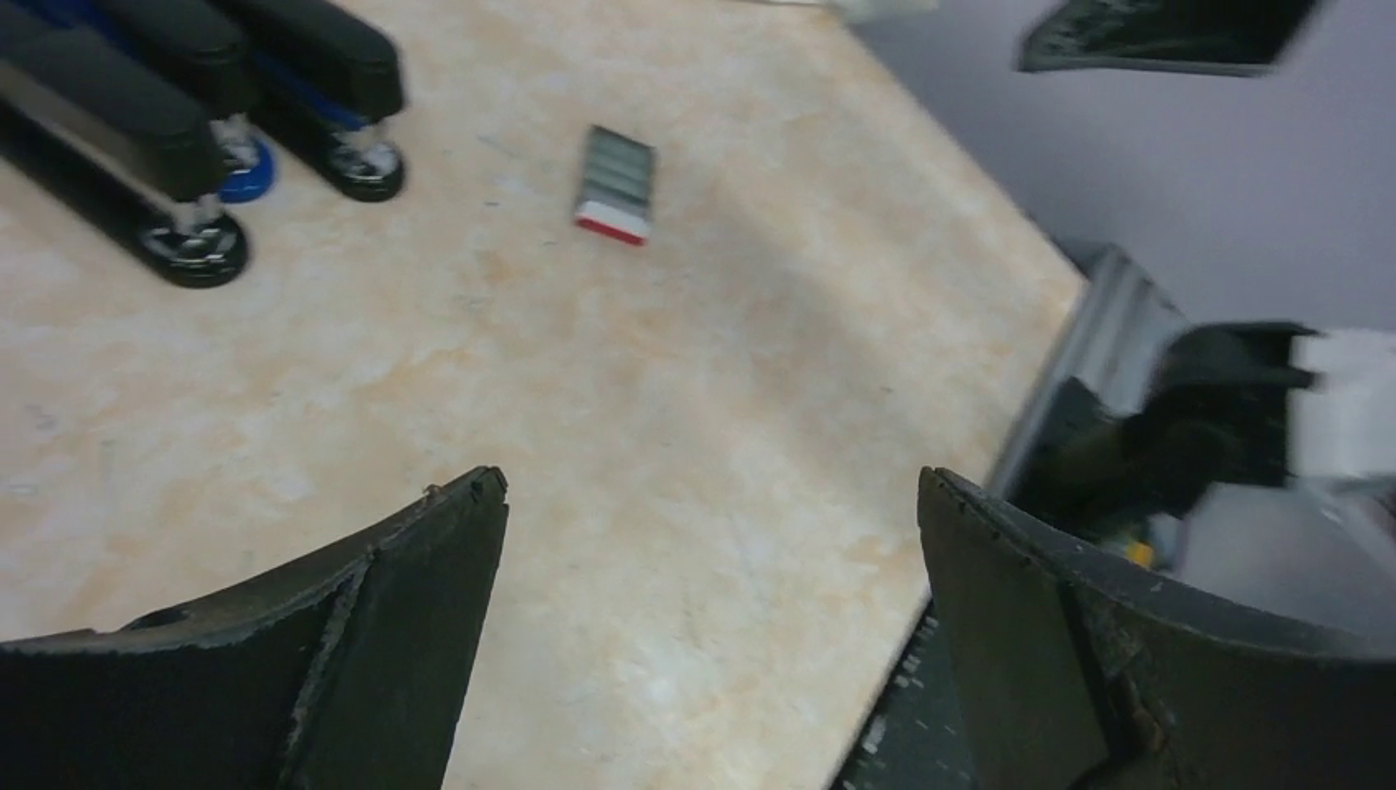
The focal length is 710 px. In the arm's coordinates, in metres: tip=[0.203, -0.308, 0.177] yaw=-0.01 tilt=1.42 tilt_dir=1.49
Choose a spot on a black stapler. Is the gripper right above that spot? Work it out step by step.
Black stapler: at (104, 130)
Where the gripper would land: (533, 639)
Gap right in the image ≈ -0.172 m
Gap up in the image ≈ 0.128 m
Image right, in the arm's axes = (cos(yaw), sin(yaw)) = (cos(-0.01), sin(-0.01)) = (1.000, -0.010)
Image up, in the arm's axes = (-sin(yaw), cos(yaw)) = (0.010, 1.000)
Move = gap right × image right + gap up × image up = -0.172 × (1.000, -0.010) + 0.128 × (0.010, 1.000) = (-0.171, 0.130) m
Target = tip + move = (0.203, -0.308) + (-0.171, 0.130) = (0.032, -0.178) m
Distance to move = √((-0.171)² + 0.130²) = 0.215 m
Lined up (within 0.02 m)? 0.215 ≥ 0.02, so no
